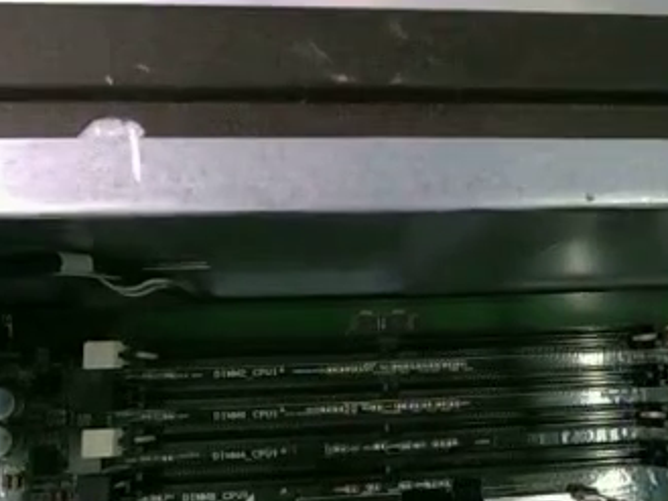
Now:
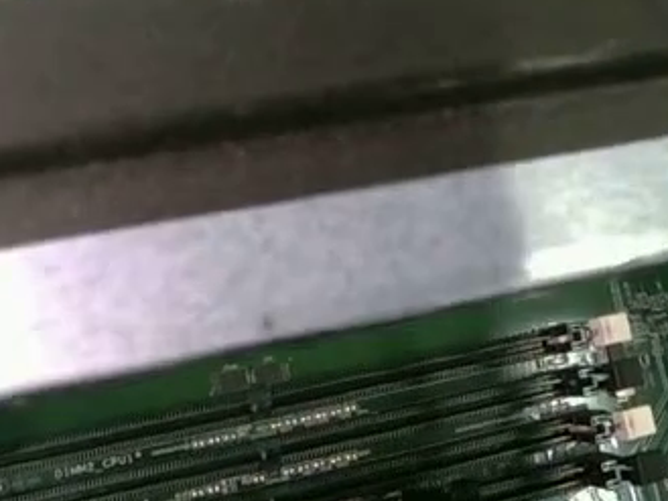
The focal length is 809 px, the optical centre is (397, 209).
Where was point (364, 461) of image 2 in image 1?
[464, 409]
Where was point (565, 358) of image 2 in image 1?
[647, 353]
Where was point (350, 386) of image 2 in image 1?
[463, 345]
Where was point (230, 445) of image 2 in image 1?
[357, 375]
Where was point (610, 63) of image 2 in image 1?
out of view
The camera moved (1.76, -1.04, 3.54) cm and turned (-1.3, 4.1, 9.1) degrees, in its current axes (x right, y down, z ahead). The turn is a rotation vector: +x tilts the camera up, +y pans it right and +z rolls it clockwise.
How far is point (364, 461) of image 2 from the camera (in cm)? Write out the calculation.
Same point in image 1: (464, 409)
Lens distortion: small
Corrected for the turn = (464, 409) rotated by (1.3, -4.1, -9.1) degrees = (435, 380)
Disparity in y = 380 - 461 = -81 px
Pixels from centre = 380 - 209 = 171 px
Depth = (focal length * move down - pixels from centre * move ahead) / disparity = (809 * (-1.04) - 171 * 3.54) / (-81) = (-841.36 - 605.34) / (-81) = -1446.7 / (-81) = 17.9 cm
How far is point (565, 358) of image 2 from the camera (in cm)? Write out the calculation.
Same point in image 1: (647, 353)
Lens distortion: small
Corrected for the turn = (647, 353) rotated by (1.3, -4.1, -9.1) degrees = (602, 296)
Disparity in y = 296 - 358 = -62 px
Pixels from centre = 296 - 209 = 87 px
Depth = (focal length * move down - pixels from centre * move ahead) / disparity = (809 * (-1.04) - 87 * 3.54) / (-62) = (-841.36 - 307.98) / (-62) = -1149.34 / (-62) = 18.5 cm
